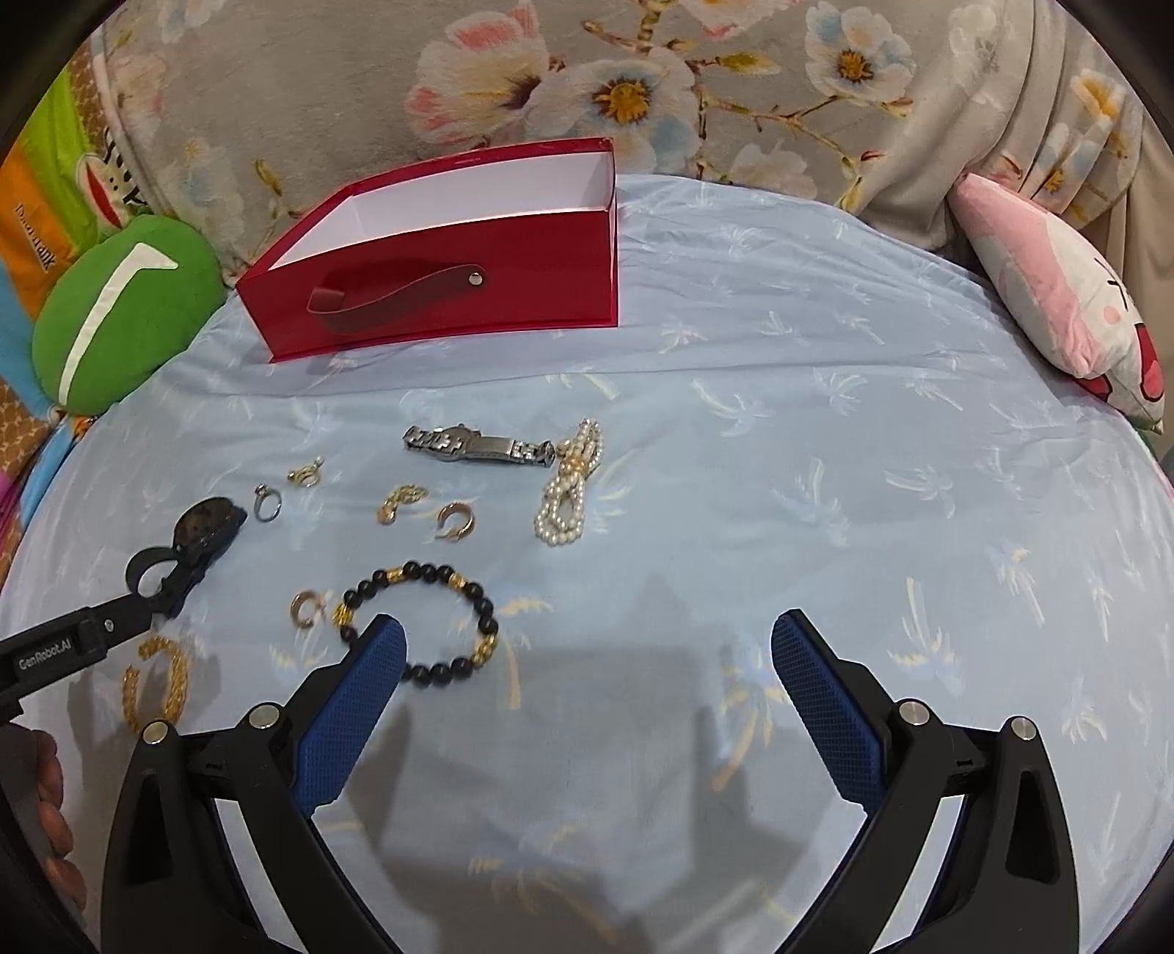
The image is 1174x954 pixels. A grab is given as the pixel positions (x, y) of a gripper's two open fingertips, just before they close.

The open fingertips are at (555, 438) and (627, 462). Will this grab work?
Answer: Yes

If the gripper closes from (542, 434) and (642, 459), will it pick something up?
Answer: Yes

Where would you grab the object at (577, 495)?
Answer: [[531, 452], [635, 466]]

